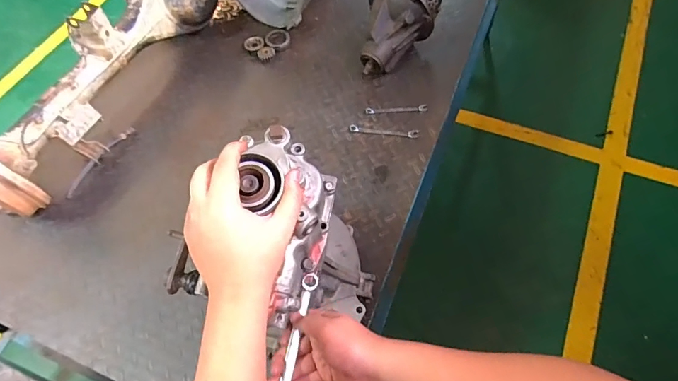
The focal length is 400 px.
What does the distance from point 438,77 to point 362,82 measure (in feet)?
0.702

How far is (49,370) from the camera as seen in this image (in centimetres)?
143.0

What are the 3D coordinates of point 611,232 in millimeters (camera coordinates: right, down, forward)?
(1184, 185, 1696)

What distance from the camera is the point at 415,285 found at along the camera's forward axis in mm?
1928

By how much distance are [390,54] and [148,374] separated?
3.129ft

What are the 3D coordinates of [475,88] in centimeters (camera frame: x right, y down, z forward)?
(75.6, -56.2, 221.3)

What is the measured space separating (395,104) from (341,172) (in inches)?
10.37

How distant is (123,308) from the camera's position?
0.859m

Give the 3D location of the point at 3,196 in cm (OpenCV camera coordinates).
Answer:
(-69.1, 1.4, 85.3)

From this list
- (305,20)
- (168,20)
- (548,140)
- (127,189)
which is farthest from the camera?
(548,140)

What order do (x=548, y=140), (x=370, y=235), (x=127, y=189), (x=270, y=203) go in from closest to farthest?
(x=270, y=203) → (x=370, y=235) → (x=127, y=189) → (x=548, y=140)

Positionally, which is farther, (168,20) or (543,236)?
(543,236)

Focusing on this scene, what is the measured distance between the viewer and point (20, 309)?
34.84 inches

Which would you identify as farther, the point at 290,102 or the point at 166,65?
the point at 166,65

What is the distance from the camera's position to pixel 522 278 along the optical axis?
1.882m

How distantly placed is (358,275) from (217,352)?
440 mm

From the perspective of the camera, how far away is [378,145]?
102.5 centimetres

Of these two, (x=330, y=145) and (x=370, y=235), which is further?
(x=330, y=145)

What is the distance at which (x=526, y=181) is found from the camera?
195.1 centimetres

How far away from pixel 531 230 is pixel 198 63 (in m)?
1.645

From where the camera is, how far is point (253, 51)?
1214 millimetres

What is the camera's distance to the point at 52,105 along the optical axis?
95.9 centimetres

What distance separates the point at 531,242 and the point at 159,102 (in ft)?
5.609
